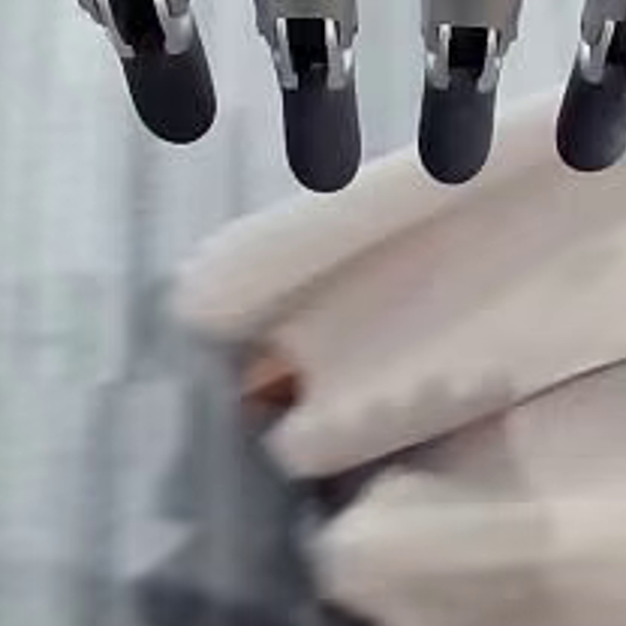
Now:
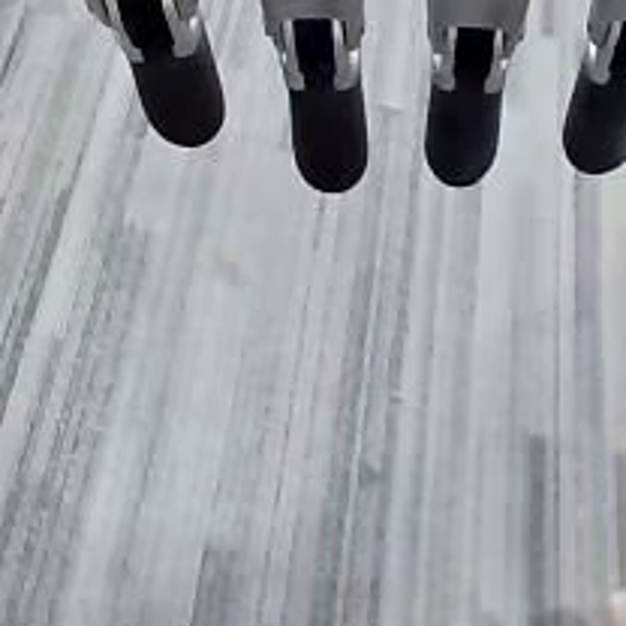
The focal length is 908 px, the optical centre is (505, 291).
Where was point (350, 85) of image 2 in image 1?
on the gripper
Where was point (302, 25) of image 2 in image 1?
on the gripper
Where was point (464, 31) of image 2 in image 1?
on the gripper
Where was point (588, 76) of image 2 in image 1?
on the gripper
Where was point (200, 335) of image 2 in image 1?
out of view
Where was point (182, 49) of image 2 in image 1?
on the gripper
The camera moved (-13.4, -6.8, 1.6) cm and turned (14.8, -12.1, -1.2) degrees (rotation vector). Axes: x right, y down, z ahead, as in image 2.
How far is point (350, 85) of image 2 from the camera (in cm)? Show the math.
Match in image 1: it moves with the camera, so can't triangulate
Depth by eye ≈ 16.8 cm
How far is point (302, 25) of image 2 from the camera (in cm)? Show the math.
Match in image 1: it moves with the camera, so can't triangulate
Depth by eye ≈ 15.3 cm
